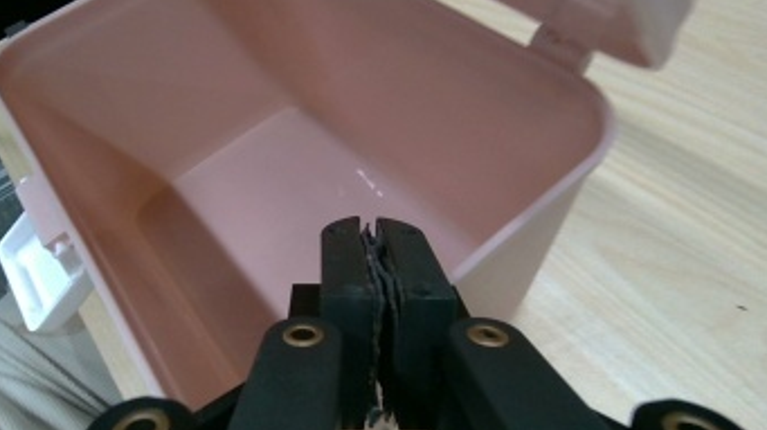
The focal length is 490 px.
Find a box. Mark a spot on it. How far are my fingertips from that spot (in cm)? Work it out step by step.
Where the fingertips would meet: pixel (364, 255), depth ≈ 11.2 cm
Box: pixel (248, 100), depth ≈ 32.2 cm
Forward = object depth - fingertip depth = 32.2 - 11.2 = 21.0 cm
Right of the fingertips ≈ -5.9 cm
Down from the fingertips ≈ -9.0 cm
Total distance = sqrt(forward^2 + right^2 + down^2) = sqrt(21.0^2 + (-5.9)^2 + (-9.0)^2) = 23.6 cm
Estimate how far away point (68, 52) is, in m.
0.234
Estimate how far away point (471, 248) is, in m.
0.263
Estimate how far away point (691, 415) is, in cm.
5.7
